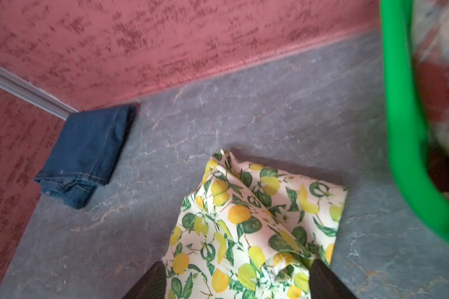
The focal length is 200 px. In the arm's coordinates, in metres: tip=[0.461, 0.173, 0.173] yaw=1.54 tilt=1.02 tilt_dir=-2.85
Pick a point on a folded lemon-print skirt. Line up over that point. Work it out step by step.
Folded lemon-print skirt: at (249, 232)
Spot straight below the gripper: (282, 270)
Offset right in the image ≈ -0.028 m
Offset up in the image ≈ 0.030 m
Image right, in the arm's axes = (cos(yaw), sin(yaw)) = (cos(1.54), sin(1.54)) = (0.031, 1.000)
Image up, in the arm's axes = (-sin(yaw), cos(yaw)) = (-1.000, 0.031)
Move = offset right × image right + offset up × image up = -0.028 × (0.031, 1.000) + 0.030 × (-1.000, 0.031) = (-0.031, -0.027) m
Goal = tip + move = (0.461, 0.173) + (-0.031, -0.027) = (0.430, 0.146) m
Distance to move = √((-0.031)² + (-0.027)²) = 0.041 m
Lined up before the move (within 0.02 m)? 0.041 ≥ 0.02, so no
